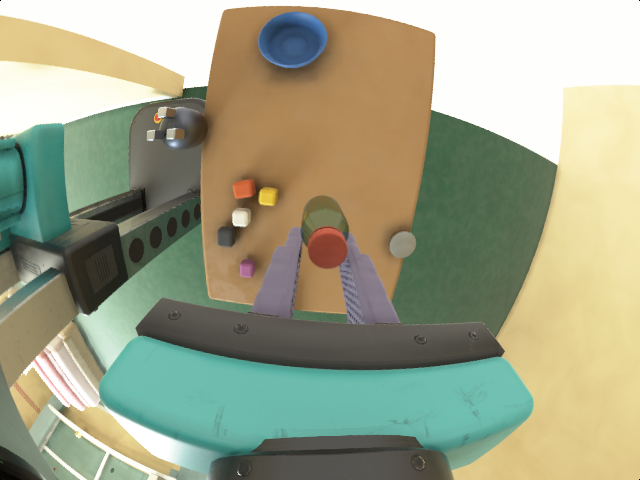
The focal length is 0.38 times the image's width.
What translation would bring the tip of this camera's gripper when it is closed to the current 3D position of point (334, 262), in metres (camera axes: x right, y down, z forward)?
(0.008, 0.011, -0.063)

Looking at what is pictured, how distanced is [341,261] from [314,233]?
0.02 m

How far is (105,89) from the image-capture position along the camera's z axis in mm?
572

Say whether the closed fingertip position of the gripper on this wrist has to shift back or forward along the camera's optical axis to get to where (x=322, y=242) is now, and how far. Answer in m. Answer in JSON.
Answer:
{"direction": "back", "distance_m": 0.068}

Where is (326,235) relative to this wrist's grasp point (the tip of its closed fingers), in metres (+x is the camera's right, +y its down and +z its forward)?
(0.003, -0.005, -0.070)

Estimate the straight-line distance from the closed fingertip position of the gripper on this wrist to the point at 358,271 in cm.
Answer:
7.5

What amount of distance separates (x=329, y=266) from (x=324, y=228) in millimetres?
23

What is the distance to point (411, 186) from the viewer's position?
0.40 metres

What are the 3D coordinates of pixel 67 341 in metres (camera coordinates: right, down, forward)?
(-2.632, 1.058, 1.334)

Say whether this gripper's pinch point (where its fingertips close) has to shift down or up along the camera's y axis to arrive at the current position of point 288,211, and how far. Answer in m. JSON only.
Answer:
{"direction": "up", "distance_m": 0.052}

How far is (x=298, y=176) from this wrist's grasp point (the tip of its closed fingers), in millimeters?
215

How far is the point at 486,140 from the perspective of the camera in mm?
1084

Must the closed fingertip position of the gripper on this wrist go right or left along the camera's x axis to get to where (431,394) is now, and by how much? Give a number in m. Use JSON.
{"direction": "right", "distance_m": 0.029}

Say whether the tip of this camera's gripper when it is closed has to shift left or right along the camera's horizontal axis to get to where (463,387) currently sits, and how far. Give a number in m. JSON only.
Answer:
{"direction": "right", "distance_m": 0.040}

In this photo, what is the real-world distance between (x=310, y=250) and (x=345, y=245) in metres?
0.02

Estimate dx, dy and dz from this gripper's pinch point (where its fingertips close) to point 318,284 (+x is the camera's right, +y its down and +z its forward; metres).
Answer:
(-0.004, 0.085, 0.257)

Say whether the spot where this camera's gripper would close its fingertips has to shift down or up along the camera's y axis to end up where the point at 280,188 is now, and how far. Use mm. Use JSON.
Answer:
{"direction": "up", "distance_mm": 89}

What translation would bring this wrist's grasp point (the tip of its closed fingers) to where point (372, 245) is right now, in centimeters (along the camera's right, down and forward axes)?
(9.6, 0.8, 23.0)

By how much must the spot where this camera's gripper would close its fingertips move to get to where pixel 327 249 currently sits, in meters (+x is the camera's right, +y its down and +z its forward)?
(0.004, 0.003, -0.066)

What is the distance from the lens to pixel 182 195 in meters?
0.84
